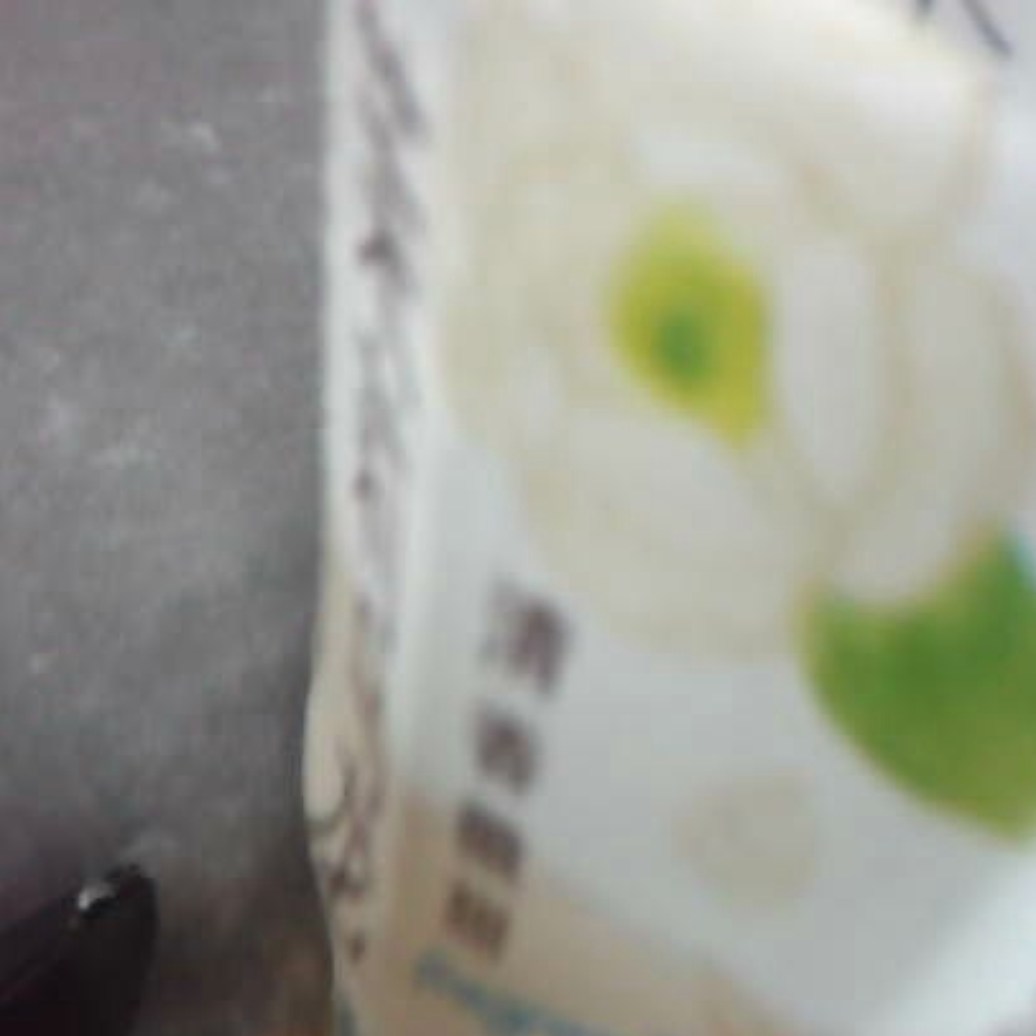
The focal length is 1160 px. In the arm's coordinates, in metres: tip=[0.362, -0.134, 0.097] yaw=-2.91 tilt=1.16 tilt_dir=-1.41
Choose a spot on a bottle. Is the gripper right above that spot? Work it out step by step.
Bottle: at (774, 639)
Where the gripper would land: (596, 891)
Error right in the image ≈ 0.013 m
Error up in the image ≈ 0.011 m
Image right, in the arm's axes = (cos(yaw), sin(yaw)) = (cos(-2.91), sin(-2.91)) = (-0.973, -0.230)
Image up, in the arm's axes = (-sin(yaw), cos(yaw)) = (0.230, -0.973)
Move = error right × image right + error up × image up = 0.013 × (-0.973, -0.230) + 0.011 × (0.230, -0.973) = (-0.010, -0.014) m
New position = tip + move = (0.362, -0.134) + (-0.010, -0.014) = (0.352, -0.148) m
Length of the move = √((-0.010)² + (-0.014)²) = 0.017 m
Lined up (within 0.02 m)? 0.017 < 0.02, so yes
